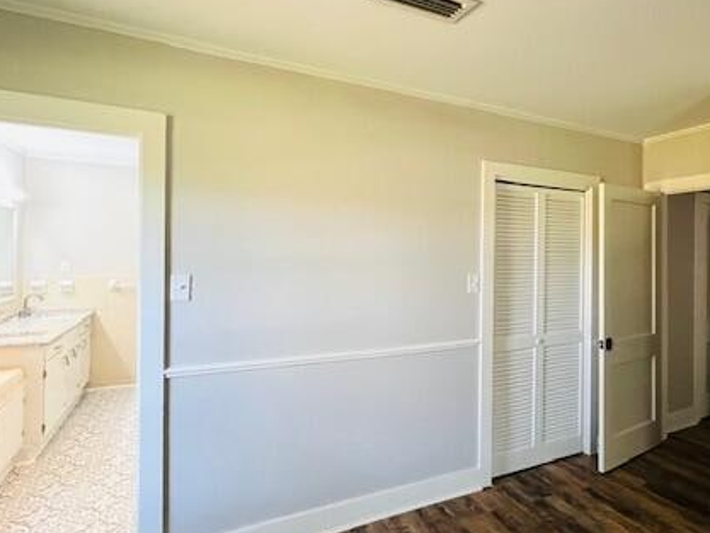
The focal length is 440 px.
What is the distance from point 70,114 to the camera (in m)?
1.98

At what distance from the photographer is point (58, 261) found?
17.2 ft

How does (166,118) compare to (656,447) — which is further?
(656,447)

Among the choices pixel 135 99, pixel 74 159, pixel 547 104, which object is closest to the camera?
pixel 135 99

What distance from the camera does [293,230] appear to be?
231 cm

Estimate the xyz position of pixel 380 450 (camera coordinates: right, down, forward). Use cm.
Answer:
(17, 101, 250)

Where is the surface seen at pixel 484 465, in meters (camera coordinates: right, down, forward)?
(0.83, 1.25, 2.72)

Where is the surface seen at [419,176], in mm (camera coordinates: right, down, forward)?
(393, -524, 2528)

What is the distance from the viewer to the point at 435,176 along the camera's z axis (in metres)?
2.56

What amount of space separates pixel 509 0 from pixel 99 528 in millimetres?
3217

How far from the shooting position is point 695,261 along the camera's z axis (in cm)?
348

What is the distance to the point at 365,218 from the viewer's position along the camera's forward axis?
2.43 m

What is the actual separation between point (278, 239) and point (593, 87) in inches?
74.6

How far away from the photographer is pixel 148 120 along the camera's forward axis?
207 centimetres

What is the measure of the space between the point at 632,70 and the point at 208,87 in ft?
6.77

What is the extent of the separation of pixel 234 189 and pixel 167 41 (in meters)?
0.69

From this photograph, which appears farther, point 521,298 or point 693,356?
point 693,356

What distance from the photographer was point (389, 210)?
2.47 m

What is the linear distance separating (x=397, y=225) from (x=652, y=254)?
2062 millimetres

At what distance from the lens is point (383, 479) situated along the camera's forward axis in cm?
252

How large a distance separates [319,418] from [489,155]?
5.99ft

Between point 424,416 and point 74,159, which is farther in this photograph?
point 74,159

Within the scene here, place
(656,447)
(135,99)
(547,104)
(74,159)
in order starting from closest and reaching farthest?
1. (135,99)
2. (547,104)
3. (656,447)
4. (74,159)
